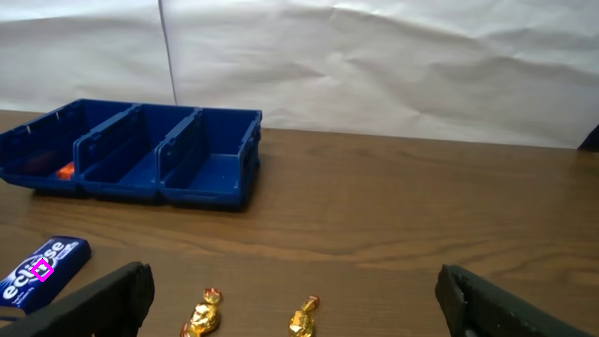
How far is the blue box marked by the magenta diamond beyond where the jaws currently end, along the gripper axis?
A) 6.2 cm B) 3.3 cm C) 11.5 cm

C

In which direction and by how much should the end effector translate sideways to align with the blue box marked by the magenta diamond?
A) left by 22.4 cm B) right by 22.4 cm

A

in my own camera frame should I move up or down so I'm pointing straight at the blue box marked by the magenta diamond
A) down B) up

A

